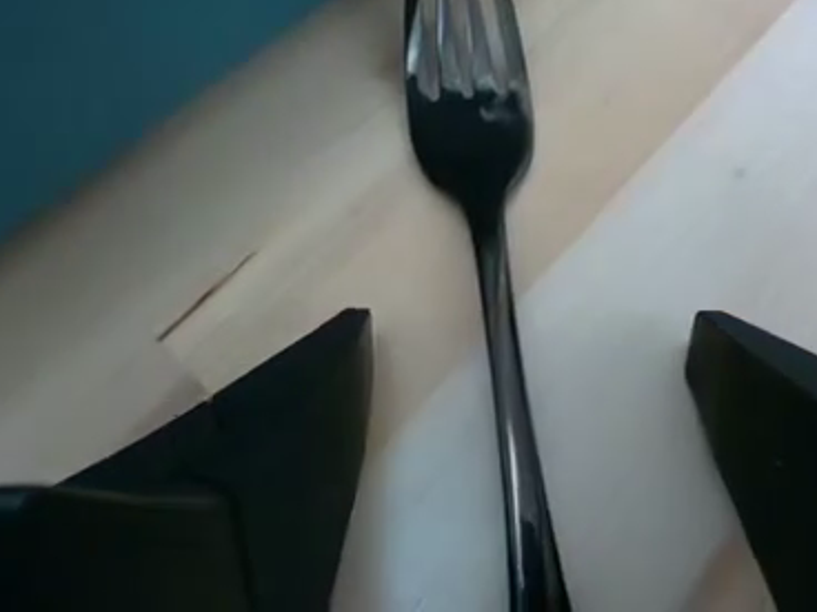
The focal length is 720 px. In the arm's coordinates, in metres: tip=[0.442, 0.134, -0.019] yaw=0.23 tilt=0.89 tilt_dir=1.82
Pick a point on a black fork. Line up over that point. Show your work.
Black fork: pixel (473, 147)
Going straight down, the gripper lands at: (535, 344)
Gap right in the picture ≈ -0.009 m
Gap up in the picture ≈ 0.019 m
Picture right, in the arm's axes = (cos(yaw), sin(yaw)) = (cos(0.23), sin(0.23)) = (0.974, 0.228)
Picture up, in the arm's axes = (-sin(yaw), cos(yaw)) = (-0.228, 0.974)
Move = gap right × picture right + gap up × picture up = -0.009 × (0.974, 0.228) + 0.019 × (-0.228, 0.974) = (-0.013, 0.016) m
New position = tip + move = (0.442, 0.134) + (-0.013, 0.016) = (0.429, 0.150) m
Length of the move = √((-0.013)² + 0.016²) = 0.021 m
Lined up before moving (within 0.02 m)? 0.021 ≥ 0.02, so no
